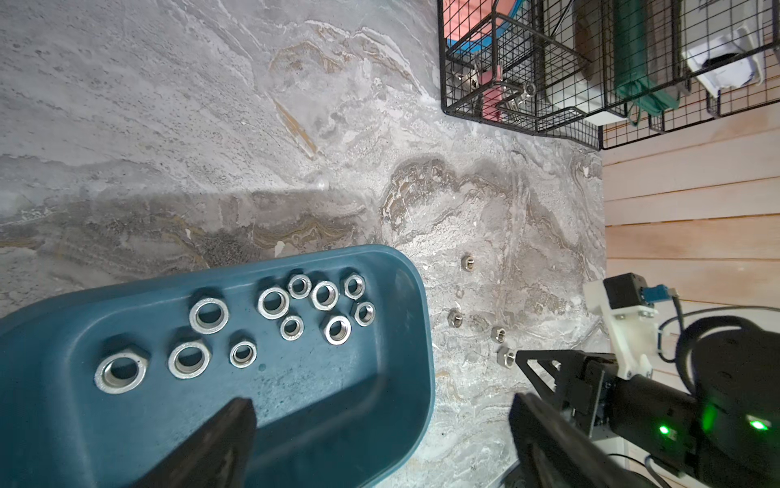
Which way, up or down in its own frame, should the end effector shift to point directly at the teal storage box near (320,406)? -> down
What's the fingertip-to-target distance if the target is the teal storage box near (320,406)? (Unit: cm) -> 17.5
